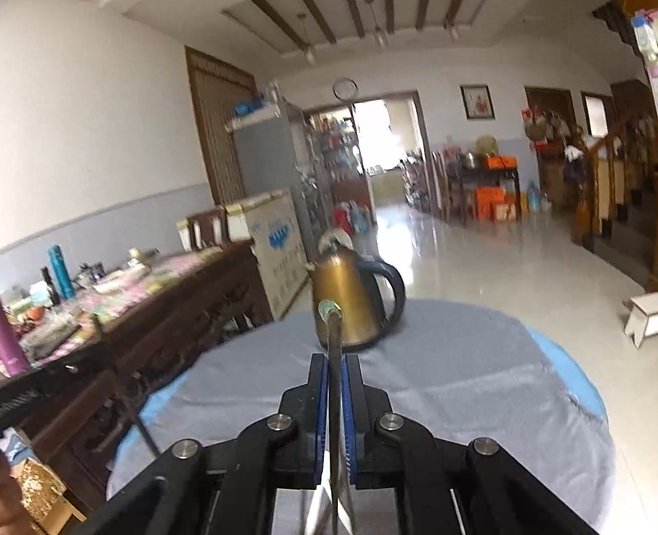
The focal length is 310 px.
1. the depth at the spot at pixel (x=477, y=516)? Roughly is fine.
2 inches, roughly.
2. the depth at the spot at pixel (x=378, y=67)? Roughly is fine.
152 inches, roughly.
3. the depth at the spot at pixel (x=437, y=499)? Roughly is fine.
2 inches, roughly.
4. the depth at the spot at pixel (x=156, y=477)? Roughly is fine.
2 inches, roughly.
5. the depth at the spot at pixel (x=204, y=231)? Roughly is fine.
62 inches, roughly.
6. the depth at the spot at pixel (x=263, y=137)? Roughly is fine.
113 inches, roughly.
